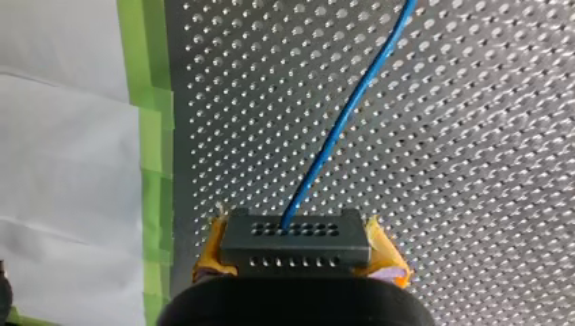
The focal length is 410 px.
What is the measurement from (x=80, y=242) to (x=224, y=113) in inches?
12.76

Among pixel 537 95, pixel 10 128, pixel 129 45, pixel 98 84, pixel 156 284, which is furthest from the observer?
pixel 156 284

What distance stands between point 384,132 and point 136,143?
29.0 centimetres

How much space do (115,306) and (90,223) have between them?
0.157m

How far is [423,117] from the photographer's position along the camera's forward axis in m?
0.415

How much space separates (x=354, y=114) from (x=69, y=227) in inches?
17.44

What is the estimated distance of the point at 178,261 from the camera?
0.574 m

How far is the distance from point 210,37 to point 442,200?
0.305m

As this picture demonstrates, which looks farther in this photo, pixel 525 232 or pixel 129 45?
pixel 525 232

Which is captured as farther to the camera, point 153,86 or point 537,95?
point 153,86

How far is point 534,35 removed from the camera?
0.363 metres

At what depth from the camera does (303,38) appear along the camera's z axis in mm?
397

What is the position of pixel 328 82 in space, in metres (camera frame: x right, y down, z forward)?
(0.040, -0.093, 0.414)

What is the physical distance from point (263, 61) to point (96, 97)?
20.3 cm

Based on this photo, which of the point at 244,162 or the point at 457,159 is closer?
the point at 457,159

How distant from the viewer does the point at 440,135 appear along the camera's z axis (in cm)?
42.1

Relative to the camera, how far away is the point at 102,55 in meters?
0.442

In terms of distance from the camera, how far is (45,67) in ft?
1.520

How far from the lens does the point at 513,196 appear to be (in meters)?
0.442

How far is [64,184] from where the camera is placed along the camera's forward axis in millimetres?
553

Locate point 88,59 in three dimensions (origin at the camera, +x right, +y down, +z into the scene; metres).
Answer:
(-0.218, -0.126, 0.447)

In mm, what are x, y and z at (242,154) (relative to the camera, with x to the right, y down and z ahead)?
(-55, -23, 471)

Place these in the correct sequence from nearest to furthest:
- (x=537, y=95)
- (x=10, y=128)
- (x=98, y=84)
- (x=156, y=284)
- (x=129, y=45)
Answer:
(x=537, y=95) < (x=129, y=45) < (x=98, y=84) < (x=10, y=128) < (x=156, y=284)
